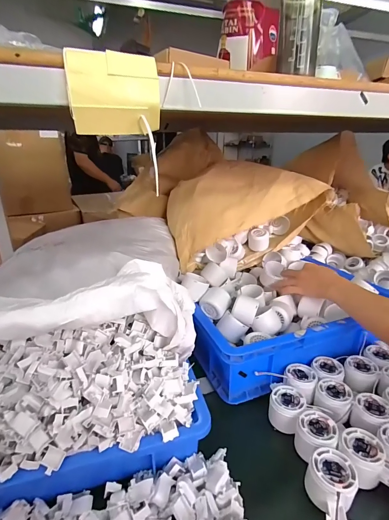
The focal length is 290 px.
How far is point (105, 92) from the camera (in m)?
0.365
